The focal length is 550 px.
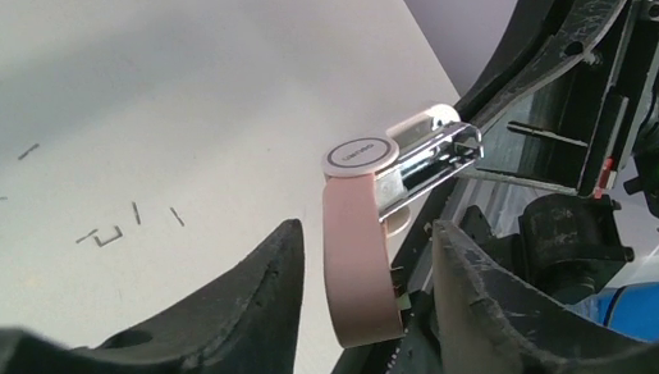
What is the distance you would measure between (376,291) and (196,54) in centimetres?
27.6

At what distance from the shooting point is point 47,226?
0.266 metres

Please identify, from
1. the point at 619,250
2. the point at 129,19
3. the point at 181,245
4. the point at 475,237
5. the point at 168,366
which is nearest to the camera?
the point at 168,366

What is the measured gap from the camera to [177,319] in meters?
0.086

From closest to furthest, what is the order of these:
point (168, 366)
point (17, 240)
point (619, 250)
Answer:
point (168, 366) → point (17, 240) → point (619, 250)

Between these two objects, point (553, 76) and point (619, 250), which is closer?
point (553, 76)

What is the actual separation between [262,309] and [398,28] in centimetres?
59.4

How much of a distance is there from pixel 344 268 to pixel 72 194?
0.184 m

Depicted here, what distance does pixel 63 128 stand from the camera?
28.8 cm

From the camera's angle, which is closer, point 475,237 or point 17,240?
point 17,240

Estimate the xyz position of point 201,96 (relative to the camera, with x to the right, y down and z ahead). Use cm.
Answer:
(-8.2, -5.9, 36.6)

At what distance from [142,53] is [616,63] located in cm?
26.5

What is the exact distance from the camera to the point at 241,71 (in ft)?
1.325

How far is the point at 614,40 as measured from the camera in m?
0.234

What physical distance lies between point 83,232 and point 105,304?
3.6cm

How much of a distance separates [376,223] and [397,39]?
507mm

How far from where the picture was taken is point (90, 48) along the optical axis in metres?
0.316

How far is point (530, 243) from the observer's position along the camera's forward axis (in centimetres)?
45.6

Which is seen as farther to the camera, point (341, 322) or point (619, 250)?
point (619, 250)

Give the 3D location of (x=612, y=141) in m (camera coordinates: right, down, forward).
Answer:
(0.130, -0.021, 0.242)

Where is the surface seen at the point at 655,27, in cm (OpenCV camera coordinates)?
(14.8, -7.2, 23.5)

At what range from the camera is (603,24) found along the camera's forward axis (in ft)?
0.742

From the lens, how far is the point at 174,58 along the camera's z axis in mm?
360
